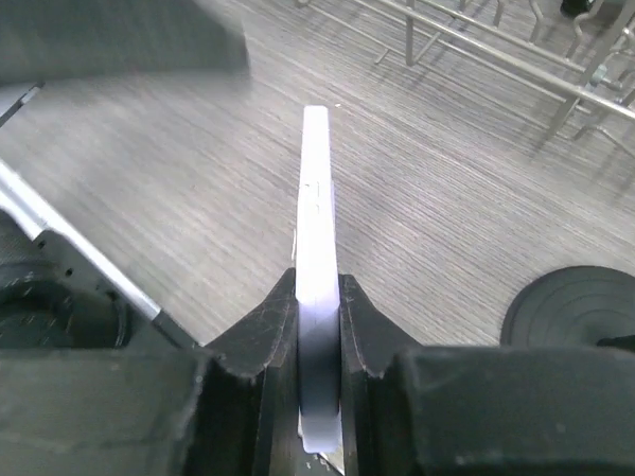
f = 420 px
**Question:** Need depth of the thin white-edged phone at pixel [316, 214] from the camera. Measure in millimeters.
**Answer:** Roughly 141 millimeters.

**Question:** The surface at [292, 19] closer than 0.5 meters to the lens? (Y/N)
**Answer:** Y.

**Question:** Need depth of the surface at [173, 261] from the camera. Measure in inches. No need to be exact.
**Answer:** Looks like 13 inches.

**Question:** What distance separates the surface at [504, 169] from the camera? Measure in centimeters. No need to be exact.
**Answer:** Estimated at 30 centimeters.

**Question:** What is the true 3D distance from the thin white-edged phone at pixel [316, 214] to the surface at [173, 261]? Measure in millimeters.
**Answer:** approx 221 millimeters

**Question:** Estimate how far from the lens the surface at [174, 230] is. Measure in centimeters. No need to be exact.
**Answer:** Close to 34 centimeters.

